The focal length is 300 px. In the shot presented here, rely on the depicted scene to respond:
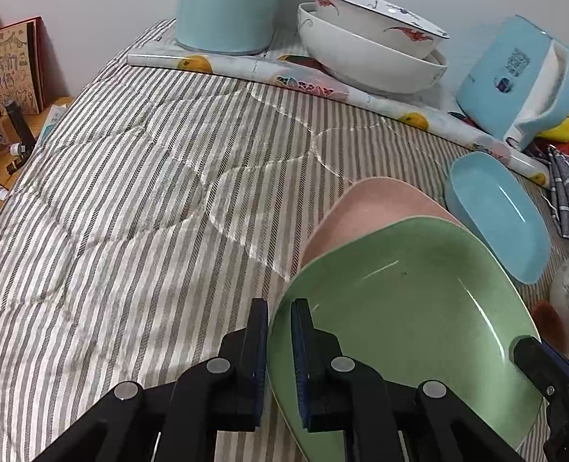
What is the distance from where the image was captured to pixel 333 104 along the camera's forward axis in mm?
292

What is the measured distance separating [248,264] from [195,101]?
16.9 cm

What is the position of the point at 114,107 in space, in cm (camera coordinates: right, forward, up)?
(-16.1, 23.3, 11.8)

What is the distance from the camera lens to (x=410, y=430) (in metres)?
0.06

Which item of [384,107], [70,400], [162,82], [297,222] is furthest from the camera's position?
[384,107]

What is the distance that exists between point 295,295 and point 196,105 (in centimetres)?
20.9

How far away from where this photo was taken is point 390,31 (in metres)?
0.23

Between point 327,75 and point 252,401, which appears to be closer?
point 252,401

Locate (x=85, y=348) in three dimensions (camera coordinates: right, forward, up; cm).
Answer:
(-11.5, 13.4, -6.8)

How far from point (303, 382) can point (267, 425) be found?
0.09 m

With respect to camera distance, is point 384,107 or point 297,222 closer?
point 297,222

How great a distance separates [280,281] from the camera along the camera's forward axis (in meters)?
0.18

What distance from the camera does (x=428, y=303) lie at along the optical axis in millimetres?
154

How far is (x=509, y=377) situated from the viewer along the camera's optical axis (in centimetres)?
11.8

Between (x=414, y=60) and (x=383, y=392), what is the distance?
29.1 cm

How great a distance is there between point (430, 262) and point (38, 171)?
11.87 inches

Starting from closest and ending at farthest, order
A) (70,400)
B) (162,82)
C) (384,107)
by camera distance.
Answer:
1. (70,400)
2. (162,82)
3. (384,107)

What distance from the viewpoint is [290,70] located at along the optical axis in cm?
27.7

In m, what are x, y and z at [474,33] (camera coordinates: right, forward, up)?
(0.321, 0.339, 0.330)

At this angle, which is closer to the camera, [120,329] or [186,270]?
[120,329]

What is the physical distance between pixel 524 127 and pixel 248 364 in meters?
0.44

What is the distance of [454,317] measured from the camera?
150 millimetres

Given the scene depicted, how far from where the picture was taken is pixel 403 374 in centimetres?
13.6
